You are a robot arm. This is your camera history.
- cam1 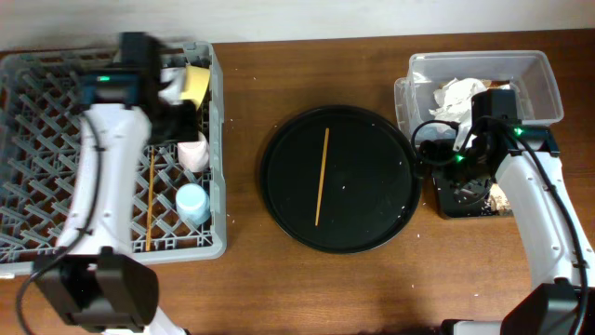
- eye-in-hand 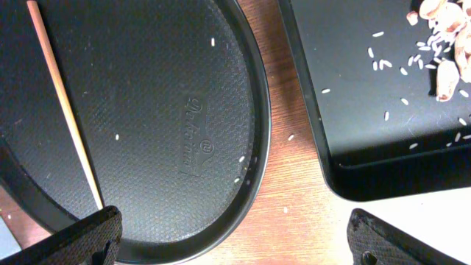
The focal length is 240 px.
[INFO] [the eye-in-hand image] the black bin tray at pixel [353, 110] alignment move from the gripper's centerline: Right 0.097 metres, then up 0.007 metres
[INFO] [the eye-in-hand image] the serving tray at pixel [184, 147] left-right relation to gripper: Left
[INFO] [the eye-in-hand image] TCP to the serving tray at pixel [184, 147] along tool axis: 0.141 metres
